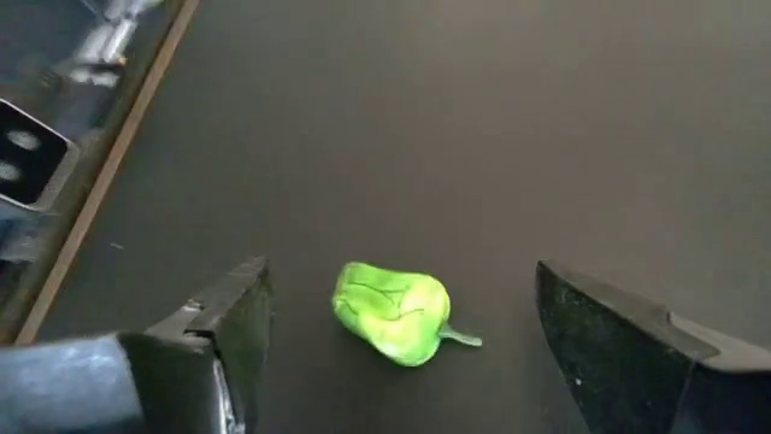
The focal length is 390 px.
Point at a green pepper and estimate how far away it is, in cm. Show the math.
Pixel: (392, 315)
Edge pixels: (399, 365), (415, 272)
Apparent size = sqrt((415 - 399)**2 + (365 - 272)**2) = 94 px
Actual size ~ 2.9 cm
Distance from the camera = focal length * actual size / apparent size = 390 * 2.9 / 94 = 12.0 cm
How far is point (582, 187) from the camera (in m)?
0.143
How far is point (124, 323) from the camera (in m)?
0.168
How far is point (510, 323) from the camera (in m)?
0.127
